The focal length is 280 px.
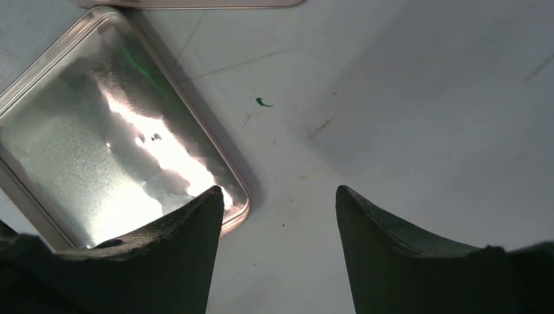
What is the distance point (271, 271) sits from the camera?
24.0 centimetres

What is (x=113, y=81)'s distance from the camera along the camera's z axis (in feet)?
0.70

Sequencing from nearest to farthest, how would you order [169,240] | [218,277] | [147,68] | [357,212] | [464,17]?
[169,240] → [357,212] → [464,17] → [147,68] → [218,277]

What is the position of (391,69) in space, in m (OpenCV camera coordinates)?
(0.074, -0.059, 0.186)

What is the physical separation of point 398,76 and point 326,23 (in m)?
0.06

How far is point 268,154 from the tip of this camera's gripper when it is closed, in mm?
67

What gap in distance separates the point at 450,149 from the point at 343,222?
0.12m

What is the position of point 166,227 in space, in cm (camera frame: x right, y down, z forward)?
(-3.6, 2.2, 9.0)

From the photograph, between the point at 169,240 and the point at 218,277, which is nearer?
the point at 169,240

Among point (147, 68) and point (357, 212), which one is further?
point (147, 68)

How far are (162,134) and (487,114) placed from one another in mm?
233

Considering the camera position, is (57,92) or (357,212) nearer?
(357,212)

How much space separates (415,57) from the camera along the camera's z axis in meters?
0.18

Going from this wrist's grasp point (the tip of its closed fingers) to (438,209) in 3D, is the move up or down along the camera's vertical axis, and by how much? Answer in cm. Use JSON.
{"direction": "down", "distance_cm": 2.1}

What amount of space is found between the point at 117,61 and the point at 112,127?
5.2 cm

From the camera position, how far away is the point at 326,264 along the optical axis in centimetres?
23.2

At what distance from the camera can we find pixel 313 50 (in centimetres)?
19.0

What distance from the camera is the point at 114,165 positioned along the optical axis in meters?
0.23

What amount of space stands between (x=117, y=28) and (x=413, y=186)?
0.800 ft

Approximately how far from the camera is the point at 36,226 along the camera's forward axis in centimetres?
24.9

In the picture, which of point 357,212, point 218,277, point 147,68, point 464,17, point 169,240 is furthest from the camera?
point 218,277

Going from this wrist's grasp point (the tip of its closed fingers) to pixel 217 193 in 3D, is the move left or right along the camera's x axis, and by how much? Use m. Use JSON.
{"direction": "left", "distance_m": 0.029}

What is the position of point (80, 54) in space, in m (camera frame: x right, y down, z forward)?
(-0.151, -0.078, 0.211)

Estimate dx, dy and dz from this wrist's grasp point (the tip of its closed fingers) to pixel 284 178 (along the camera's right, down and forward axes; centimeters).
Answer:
(0.5, -0.1, 6.7)

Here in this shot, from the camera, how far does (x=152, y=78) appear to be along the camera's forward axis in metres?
0.21

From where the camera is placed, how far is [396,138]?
0.648 ft

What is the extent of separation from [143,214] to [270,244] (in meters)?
0.11
